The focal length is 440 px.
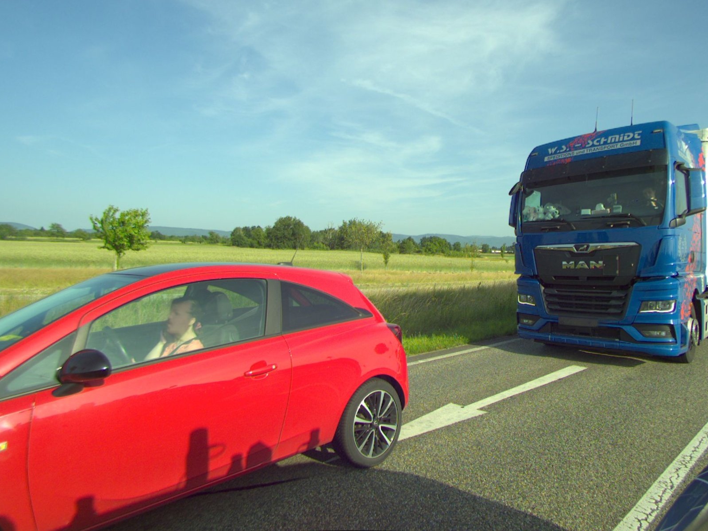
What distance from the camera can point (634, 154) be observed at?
662 centimetres

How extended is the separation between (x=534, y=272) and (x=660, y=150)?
8.34ft

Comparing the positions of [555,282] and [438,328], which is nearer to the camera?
[555,282]

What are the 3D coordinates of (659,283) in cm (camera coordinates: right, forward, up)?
(435, 624, -25)

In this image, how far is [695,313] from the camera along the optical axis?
7095 millimetres

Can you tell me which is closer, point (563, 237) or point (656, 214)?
point (656, 214)

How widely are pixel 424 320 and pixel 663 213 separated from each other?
6016 mm

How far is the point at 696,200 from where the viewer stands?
619 cm

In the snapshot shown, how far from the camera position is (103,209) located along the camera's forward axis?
2529cm

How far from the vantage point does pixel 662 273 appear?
20.6 ft

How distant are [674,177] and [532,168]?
2.16m

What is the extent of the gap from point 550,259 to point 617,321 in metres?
1.33

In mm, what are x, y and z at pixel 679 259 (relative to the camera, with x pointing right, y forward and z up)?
(4569, 6139, 81)

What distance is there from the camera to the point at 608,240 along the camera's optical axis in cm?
664

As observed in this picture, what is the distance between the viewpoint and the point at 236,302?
285cm

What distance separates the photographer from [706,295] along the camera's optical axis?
772 centimetres

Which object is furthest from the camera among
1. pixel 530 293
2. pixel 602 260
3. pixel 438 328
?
pixel 438 328

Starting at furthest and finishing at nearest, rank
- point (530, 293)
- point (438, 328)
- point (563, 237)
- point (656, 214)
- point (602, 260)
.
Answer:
point (438, 328), point (530, 293), point (563, 237), point (602, 260), point (656, 214)

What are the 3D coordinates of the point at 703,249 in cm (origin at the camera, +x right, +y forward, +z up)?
(585, 732, 25)

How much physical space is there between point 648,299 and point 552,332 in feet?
4.84

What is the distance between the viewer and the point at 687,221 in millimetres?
6512

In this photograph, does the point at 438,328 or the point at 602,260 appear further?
the point at 438,328

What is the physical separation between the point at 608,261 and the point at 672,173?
1.47m
